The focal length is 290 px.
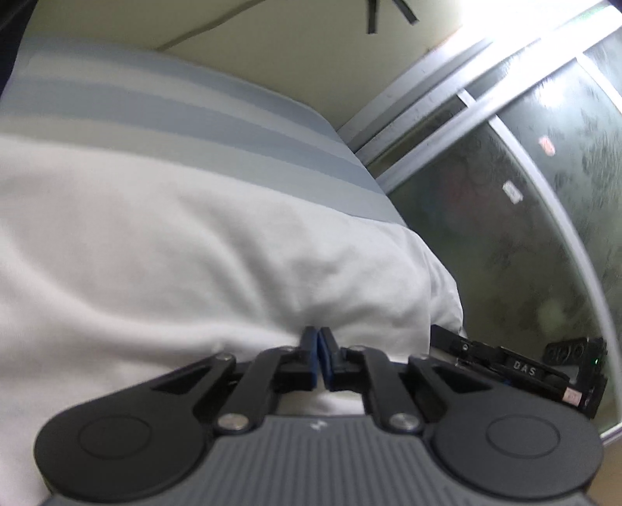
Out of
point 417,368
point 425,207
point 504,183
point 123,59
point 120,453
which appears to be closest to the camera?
point 120,453

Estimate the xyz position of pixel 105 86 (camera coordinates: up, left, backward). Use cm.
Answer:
(16.9, 19.4, -17.7)

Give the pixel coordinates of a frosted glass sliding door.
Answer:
[525, 187]

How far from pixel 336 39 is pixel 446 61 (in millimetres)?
269

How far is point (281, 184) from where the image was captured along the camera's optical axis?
0.955 feet

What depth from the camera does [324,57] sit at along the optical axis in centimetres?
42.9

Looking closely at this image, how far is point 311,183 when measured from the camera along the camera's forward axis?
1.110ft

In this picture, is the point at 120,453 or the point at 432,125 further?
the point at 432,125

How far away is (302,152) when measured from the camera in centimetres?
37.6

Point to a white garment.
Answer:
[187, 249]

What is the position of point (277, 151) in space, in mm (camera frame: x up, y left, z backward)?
(138, 45, -326)

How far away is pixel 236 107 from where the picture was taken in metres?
0.323

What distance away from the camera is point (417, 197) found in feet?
2.004

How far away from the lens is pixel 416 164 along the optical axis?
0.598 m

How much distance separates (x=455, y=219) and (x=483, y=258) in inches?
4.06

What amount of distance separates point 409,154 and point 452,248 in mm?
232

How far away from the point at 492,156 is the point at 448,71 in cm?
22.2

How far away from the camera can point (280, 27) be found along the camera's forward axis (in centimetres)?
33.5

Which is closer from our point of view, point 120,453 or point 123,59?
point 120,453
